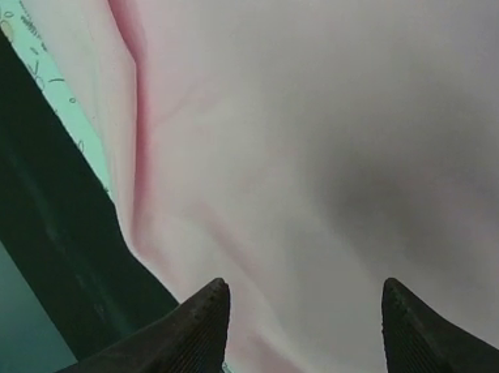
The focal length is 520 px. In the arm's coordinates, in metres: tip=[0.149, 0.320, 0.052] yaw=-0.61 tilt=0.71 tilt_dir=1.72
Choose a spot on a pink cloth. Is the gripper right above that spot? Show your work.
Pink cloth: pixel (457, 101)
Where the gripper would land: (360, 246)
Offset right in the picture ≈ 0.029 m
Offset up in the picture ≈ 0.052 m
Picture right, in the arm's axes = (cos(yaw), sin(yaw)) = (cos(-0.61), sin(-0.61)) = (0.820, -0.573)
Picture up, in the arm's axes = (-sin(yaw), cos(yaw)) = (0.573, 0.820)
Move = offset right * picture right + offset up * picture up = 0.029 * (0.820, -0.573) + 0.052 * (0.573, 0.820) = (0.054, 0.026) m
Goal = tip + move = (0.149, 0.320) + (0.054, 0.026) = (0.203, 0.346) m
Length of the move = sqrt(0.054^2 + 0.026^2) = 0.060 m
Lined up (within 0.02 m)? 0.060 >= 0.02, so no
